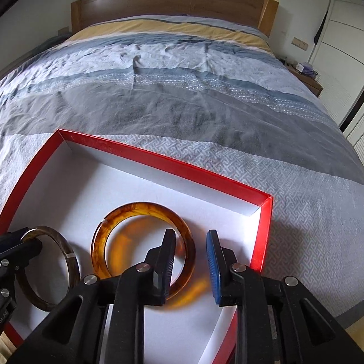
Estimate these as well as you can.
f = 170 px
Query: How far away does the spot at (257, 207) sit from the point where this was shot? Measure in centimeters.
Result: 11.7 cm
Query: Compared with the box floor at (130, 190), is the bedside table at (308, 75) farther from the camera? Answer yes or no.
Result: yes
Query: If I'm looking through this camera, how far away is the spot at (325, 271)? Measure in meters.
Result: 0.104 m
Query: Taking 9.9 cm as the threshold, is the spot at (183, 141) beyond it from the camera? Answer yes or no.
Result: yes
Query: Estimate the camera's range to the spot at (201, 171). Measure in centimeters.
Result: 11.2 cm
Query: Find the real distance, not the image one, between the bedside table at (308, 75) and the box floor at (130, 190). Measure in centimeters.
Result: 165.6 cm
